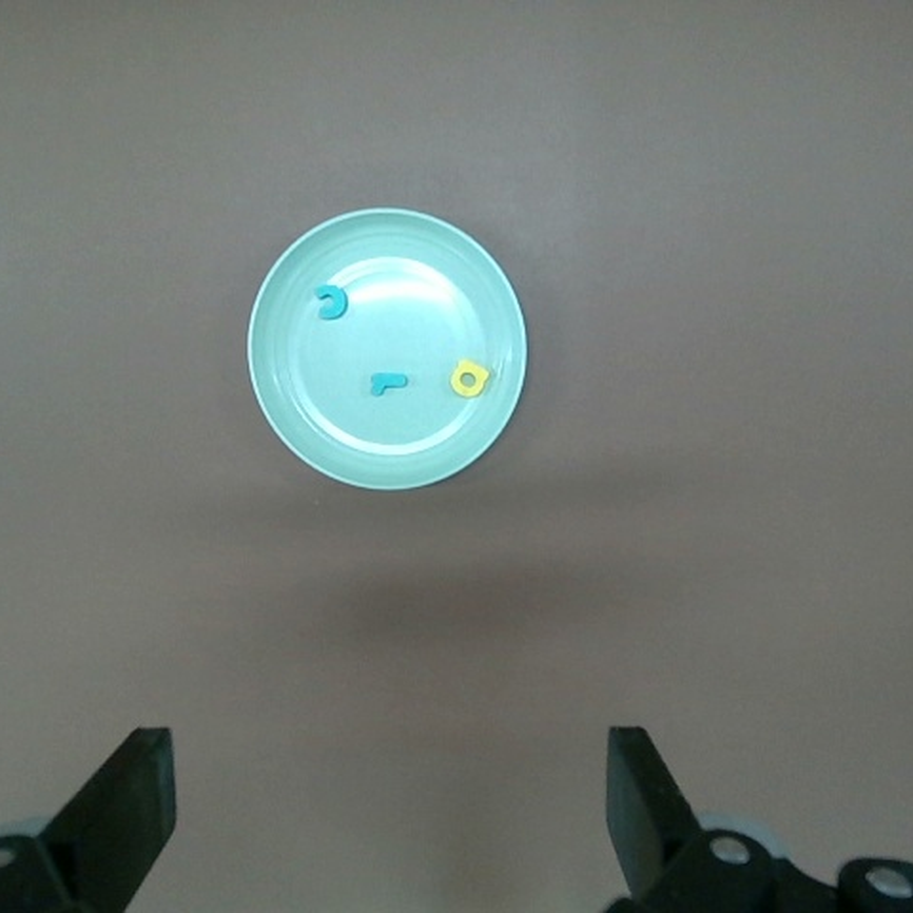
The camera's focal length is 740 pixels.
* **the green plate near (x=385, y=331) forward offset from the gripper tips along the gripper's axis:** 38.9 cm
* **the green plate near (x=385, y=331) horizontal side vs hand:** left
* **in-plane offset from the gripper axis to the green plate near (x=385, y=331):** 3.0 cm to the left; 12.6 cm up
